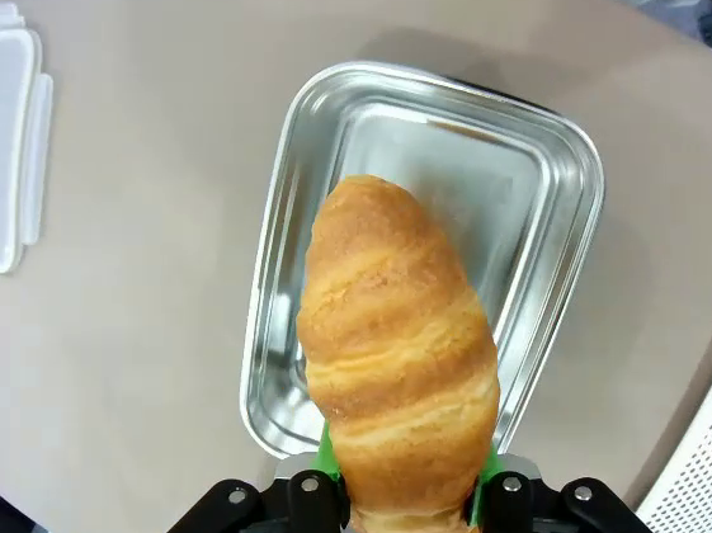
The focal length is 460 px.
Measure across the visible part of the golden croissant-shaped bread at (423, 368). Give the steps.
Physical size ≈ 4.7 cm
Endpoints: (310, 390), (495, 355)
Size in pixels = √((495 - 310)² + (390 - 355)²) = 188 px
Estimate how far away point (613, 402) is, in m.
0.25
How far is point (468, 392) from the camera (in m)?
0.11
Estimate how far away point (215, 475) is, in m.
0.30
